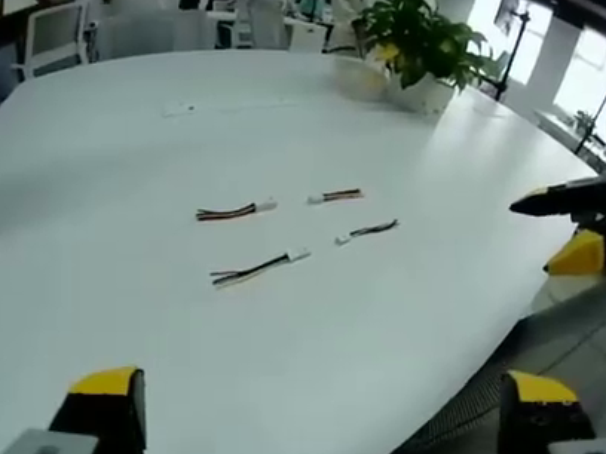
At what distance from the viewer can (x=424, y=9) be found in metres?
0.629

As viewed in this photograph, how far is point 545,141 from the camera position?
1119 millimetres

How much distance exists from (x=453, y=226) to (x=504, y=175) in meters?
0.340

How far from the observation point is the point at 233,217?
335 millimetres

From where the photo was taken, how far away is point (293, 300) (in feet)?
0.879

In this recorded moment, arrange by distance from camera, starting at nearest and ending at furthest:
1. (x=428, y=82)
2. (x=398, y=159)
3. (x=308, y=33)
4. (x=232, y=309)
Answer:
(x=232, y=309) → (x=398, y=159) → (x=428, y=82) → (x=308, y=33)

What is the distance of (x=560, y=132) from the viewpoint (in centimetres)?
233.2

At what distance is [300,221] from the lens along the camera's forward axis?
350mm

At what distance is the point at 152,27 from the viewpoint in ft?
3.243

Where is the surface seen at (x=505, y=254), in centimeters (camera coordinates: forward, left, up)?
(37.5, -28.6, -3.9)

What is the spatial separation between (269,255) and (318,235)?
64 millimetres

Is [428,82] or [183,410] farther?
[428,82]

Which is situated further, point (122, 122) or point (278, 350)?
point (122, 122)

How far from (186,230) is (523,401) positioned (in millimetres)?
309

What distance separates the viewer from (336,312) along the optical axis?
26.6cm

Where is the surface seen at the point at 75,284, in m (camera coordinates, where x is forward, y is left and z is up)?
(0.229, 0.212, -0.051)

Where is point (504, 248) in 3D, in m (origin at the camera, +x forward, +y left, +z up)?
(0.385, -0.291, -0.031)

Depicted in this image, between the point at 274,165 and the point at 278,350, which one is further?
the point at 274,165

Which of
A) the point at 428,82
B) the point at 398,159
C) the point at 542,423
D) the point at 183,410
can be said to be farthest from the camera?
the point at 428,82

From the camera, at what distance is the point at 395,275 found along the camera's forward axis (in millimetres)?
312

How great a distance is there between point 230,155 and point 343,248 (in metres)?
0.220

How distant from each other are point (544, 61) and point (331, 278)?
5.599 m

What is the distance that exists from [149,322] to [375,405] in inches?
7.40
